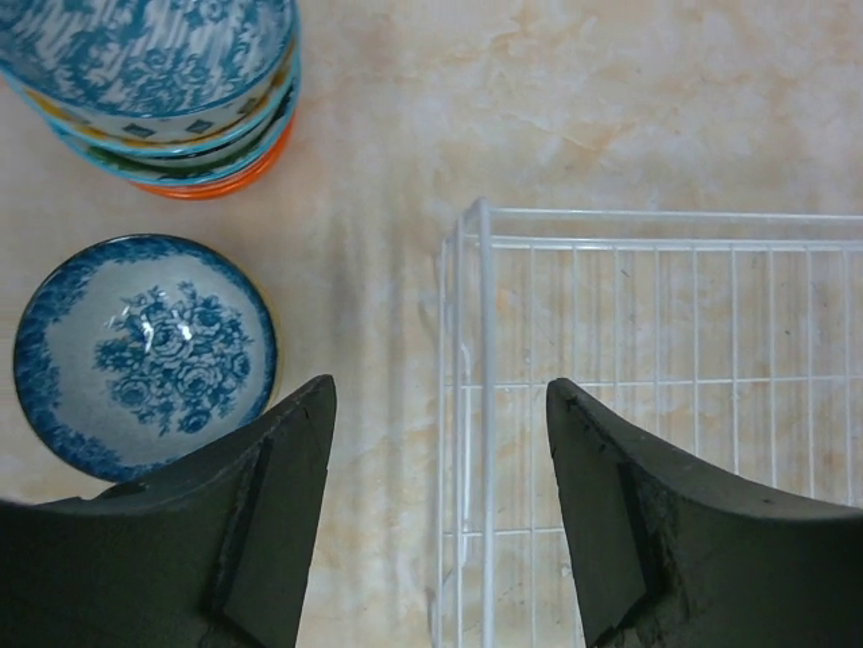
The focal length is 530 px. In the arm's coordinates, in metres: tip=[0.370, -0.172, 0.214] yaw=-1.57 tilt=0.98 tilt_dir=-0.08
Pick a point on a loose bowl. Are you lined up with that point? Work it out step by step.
Loose bowl: pixel (143, 354)
Going straight down, the gripper lands at: (406, 385)
Offset right in the picture: about -0.147 m
Offset up in the picture: about 0.017 m
Picture right, in the arm's axes = (cos(yaw), sin(yaw)) = (cos(-1.57), sin(-1.57)) = (0.001, -1.000)
Picture up, in the arm's axes = (-sin(yaw), cos(yaw)) = (1.000, 0.001)
Move = offset right * picture right + offset up * picture up = -0.147 * (0.001, -1.000) + 0.017 * (1.000, 0.001) = (0.017, 0.147) m
New position = tip + move = (0.370, -0.172) + (0.017, 0.147) = (0.387, -0.025) m
Distance to move = sqrt(0.017^2 + 0.147^2) = 0.148 m
Lined up (within 0.02 m)? 0.148 >= 0.02, so no
